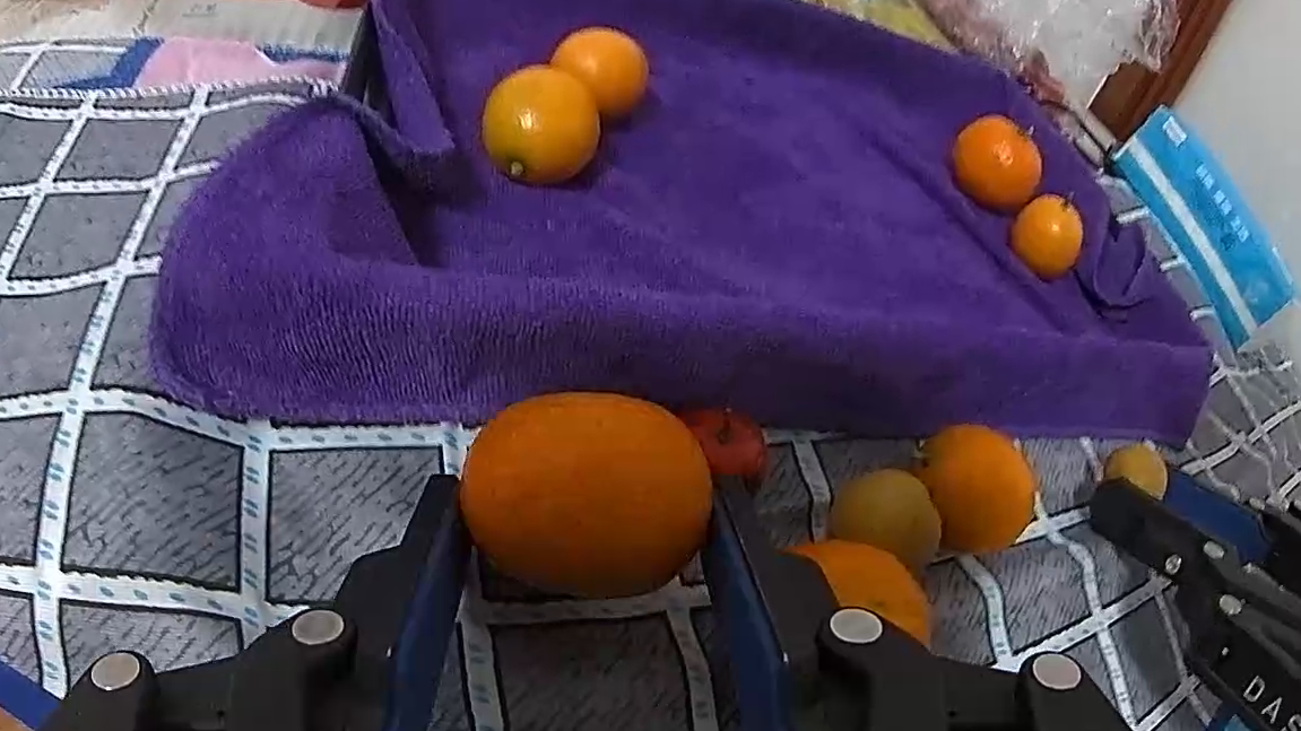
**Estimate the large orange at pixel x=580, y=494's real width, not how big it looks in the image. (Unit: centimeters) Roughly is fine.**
Just about 4 cm.

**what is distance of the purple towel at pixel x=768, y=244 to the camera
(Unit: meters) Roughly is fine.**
It's about 0.21 m away.

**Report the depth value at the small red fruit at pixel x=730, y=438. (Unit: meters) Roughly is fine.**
It's 0.14 m away.

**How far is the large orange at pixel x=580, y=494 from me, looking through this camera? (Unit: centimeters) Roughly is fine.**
Close to 10 cm.

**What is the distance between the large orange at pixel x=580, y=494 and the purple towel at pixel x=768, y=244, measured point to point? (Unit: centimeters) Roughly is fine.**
Best guess: 13 cm.

